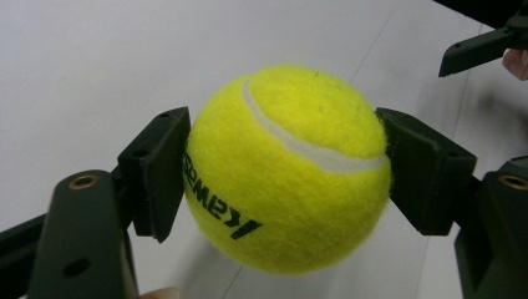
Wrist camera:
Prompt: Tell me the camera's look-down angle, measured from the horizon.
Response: 59 deg

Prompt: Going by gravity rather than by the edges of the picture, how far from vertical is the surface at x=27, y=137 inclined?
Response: 90 deg

